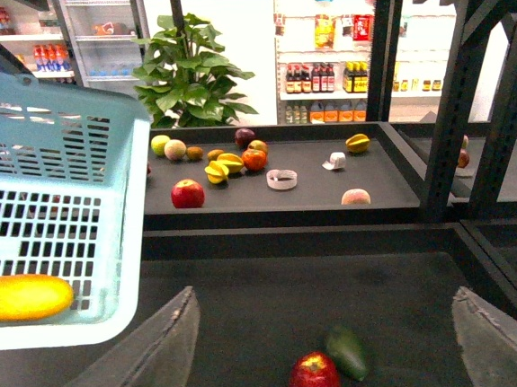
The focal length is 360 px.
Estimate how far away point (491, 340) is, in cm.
8.1
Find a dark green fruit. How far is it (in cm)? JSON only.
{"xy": [346, 352], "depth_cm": 56.2}
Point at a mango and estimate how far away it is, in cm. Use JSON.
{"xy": [31, 296], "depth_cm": 41.6}
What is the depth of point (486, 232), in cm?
83.7
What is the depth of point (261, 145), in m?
1.305
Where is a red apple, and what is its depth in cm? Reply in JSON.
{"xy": [314, 382], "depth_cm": 49.5}
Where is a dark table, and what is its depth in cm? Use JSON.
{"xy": [253, 286], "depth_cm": 76.0}
